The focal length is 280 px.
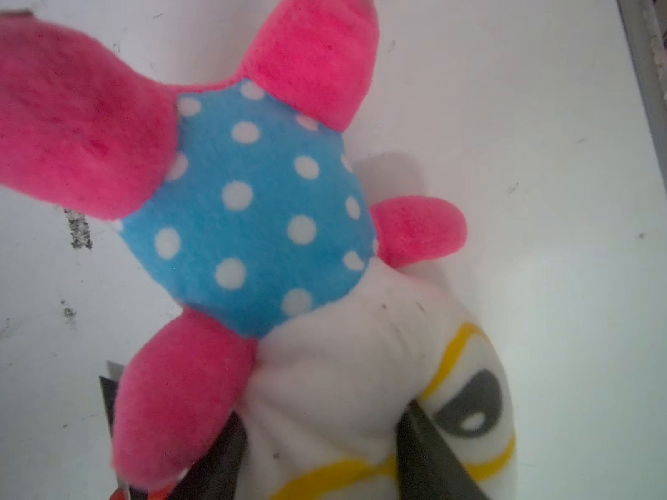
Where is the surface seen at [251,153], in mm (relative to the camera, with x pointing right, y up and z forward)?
(-22, 24, 74)

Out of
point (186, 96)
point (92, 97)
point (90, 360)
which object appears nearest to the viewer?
point (92, 97)

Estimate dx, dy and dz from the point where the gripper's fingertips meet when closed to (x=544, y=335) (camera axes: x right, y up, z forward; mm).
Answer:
(113, 8, 54)

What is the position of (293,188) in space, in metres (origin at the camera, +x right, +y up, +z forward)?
(-0.011, 0.016, 0.077)

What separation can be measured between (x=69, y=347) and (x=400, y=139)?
0.626ft

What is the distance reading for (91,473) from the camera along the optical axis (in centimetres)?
14.0

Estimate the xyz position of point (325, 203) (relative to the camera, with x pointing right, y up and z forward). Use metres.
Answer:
(-0.002, 0.013, 0.080)

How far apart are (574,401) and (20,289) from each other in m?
0.287

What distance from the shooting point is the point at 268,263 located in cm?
7.3

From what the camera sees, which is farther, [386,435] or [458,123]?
[458,123]

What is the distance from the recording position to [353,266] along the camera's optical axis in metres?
0.082

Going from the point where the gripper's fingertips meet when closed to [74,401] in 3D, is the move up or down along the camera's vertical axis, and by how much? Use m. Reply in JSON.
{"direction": "down", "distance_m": 0.022}

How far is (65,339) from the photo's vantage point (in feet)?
0.446

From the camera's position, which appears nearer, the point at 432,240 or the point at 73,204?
the point at 73,204

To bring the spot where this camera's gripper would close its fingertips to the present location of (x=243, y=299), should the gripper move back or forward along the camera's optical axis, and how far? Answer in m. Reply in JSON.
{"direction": "back", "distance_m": 0.024}

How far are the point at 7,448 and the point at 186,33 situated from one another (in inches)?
8.33

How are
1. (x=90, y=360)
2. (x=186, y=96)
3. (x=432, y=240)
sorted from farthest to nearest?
(x=90, y=360)
(x=432, y=240)
(x=186, y=96)

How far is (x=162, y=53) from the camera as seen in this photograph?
132 millimetres

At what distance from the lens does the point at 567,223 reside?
0.482 ft

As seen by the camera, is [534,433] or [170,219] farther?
[534,433]

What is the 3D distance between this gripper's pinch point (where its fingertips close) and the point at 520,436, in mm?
124

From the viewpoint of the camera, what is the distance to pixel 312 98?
8.2 cm

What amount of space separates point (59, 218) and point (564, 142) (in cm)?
25.4

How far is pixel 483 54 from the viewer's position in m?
0.140

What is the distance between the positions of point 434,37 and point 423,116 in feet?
0.120

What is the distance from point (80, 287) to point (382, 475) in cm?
15.5

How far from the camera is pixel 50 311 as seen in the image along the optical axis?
0.443 ft
